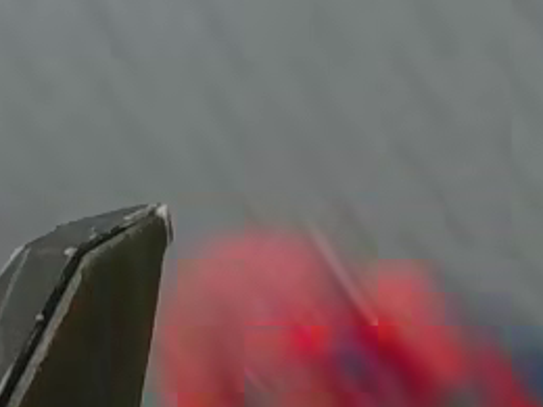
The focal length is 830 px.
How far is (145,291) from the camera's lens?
9.9 cm

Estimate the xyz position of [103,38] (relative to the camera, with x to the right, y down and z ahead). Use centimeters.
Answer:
(-3.8, -3.8, 19.5)

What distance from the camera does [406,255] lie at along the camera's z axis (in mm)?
203

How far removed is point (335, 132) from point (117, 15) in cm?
5.7

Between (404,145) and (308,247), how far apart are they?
0.035 meters

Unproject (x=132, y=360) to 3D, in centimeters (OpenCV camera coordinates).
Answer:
(-1.5, 1.7, 9.4)

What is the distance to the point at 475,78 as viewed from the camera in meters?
0.186

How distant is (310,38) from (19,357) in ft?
0.428

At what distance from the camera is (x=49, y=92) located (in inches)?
7.93

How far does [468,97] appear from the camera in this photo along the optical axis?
188mm

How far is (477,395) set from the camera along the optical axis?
21.4 cm

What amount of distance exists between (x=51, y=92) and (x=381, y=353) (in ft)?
0.340

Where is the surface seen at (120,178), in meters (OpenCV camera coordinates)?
(-0.036, -0.006, 0.206)

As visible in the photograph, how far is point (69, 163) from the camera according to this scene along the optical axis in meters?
0.207

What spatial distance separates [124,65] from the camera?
197mm

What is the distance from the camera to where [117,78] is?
0.650 ft
